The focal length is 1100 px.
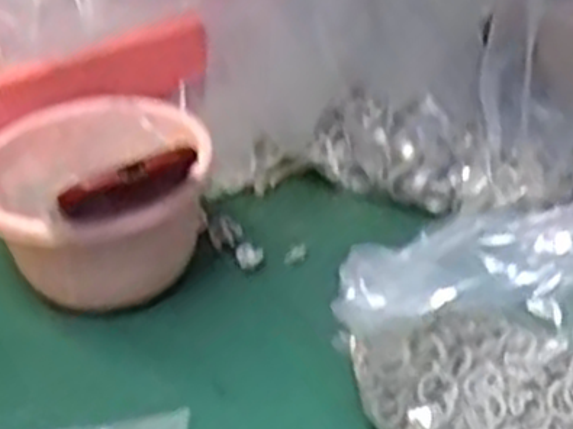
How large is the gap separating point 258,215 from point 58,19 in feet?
0.695

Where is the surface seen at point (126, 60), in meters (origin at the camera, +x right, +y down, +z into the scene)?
(-0.114, -0.110, 0.795)

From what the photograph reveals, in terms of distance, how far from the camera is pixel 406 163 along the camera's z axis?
2.438 ft

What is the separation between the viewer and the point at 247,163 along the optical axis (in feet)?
2.570

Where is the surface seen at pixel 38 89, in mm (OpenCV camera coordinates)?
(-175, -89, 787)

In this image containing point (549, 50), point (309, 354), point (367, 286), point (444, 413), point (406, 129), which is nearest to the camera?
point (367, 286)

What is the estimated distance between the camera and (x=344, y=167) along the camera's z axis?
790 millimetres

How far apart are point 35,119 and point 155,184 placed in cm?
14.8

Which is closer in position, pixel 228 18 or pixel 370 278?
pixel 370 278

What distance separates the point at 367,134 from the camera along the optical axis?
0.780 meters

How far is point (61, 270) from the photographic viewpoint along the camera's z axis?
2.066 ft

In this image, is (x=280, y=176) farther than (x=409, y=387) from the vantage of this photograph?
Yes

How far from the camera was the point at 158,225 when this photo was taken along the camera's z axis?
0.632 metres

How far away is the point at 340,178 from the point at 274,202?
50 mm

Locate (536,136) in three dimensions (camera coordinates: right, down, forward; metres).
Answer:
(0.162, -0.050, 0.718)

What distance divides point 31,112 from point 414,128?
0.852 ft

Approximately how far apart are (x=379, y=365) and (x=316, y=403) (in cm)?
4.7

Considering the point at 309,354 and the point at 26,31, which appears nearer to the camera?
the point at 309,354

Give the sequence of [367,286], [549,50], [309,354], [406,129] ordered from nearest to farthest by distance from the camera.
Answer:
[367,286]
[309,354]
[549,50]
[406,129]

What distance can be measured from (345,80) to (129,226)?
9.11 inches

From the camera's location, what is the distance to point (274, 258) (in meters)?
0.715

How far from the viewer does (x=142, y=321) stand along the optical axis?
2.262 feet

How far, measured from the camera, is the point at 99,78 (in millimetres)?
788
